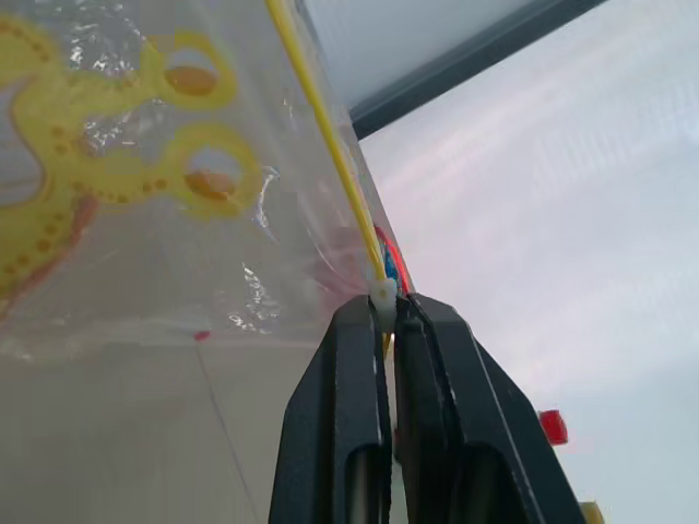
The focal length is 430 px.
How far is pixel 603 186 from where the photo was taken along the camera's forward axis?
65.2cm

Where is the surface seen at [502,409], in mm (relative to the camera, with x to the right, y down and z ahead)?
(23, 22, 63)

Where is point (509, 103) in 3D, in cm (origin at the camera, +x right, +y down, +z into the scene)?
(28.5, -27.6, 72.9)

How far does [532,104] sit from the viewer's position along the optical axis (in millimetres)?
711

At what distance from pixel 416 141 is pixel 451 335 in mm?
778

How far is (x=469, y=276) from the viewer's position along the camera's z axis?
0.752 m

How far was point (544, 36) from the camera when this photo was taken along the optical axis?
707 mm

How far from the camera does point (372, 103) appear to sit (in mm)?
822

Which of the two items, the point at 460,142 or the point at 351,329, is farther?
the point at 460,142

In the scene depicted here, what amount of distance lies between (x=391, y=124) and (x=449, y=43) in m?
0.174

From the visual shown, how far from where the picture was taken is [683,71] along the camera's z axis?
2.011ft

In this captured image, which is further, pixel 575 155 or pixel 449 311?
pixel 575 155

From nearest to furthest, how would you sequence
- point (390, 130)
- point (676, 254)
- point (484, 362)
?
point (484, 362), point (676, 254), point (390, 130)

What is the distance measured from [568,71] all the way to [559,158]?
0.144 m

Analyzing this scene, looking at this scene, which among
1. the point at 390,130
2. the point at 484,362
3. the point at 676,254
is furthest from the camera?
the point at 390,130

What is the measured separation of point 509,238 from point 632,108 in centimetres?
26.3

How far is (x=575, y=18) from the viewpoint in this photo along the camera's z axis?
688 mm

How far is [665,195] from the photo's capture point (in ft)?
2.005

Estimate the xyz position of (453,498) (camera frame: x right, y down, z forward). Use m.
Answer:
(0.016, 0.034, 0.062)

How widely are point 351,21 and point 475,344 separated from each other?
0.899 m

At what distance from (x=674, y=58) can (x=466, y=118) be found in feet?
0.998

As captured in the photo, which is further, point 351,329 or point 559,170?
point 559,170

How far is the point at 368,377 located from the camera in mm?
67
